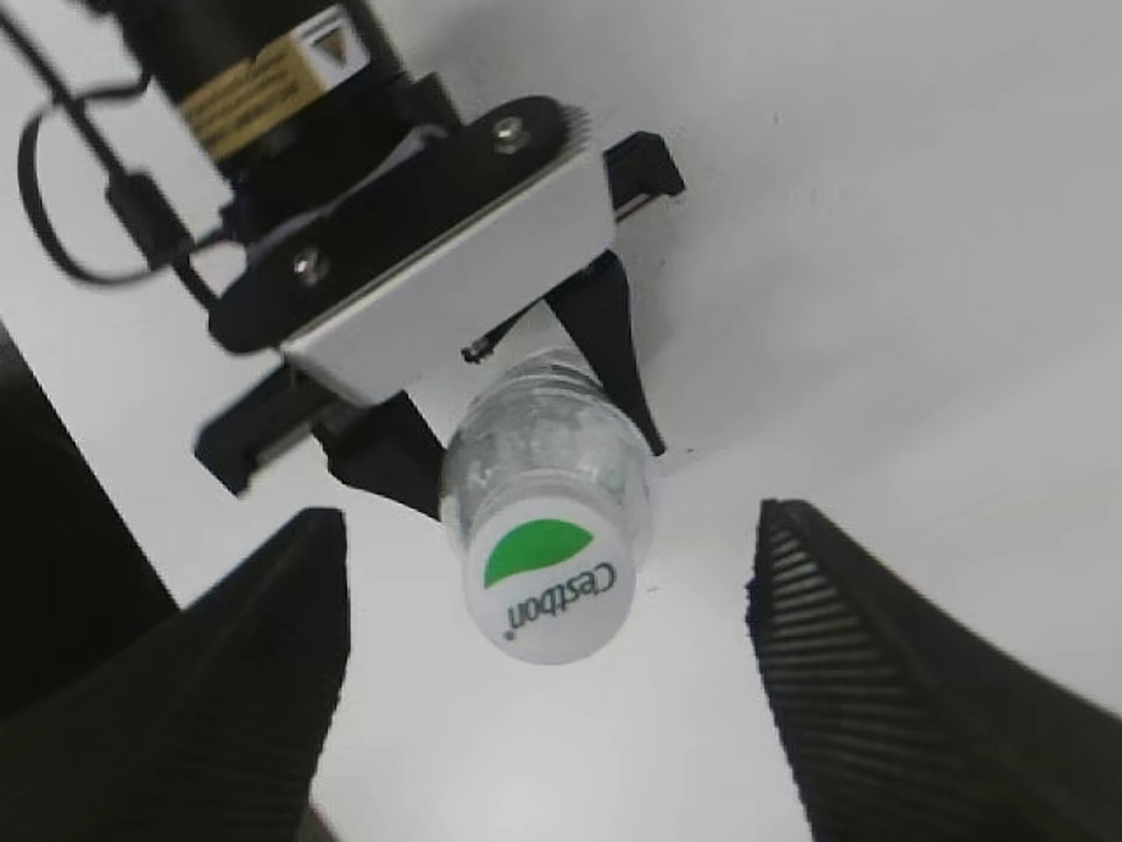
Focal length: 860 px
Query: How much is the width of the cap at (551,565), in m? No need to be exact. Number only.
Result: 0.03
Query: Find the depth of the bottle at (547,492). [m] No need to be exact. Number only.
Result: 0.15
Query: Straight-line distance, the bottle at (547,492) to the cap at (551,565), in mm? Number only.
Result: 13
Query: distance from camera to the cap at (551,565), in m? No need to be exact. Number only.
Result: 0.15
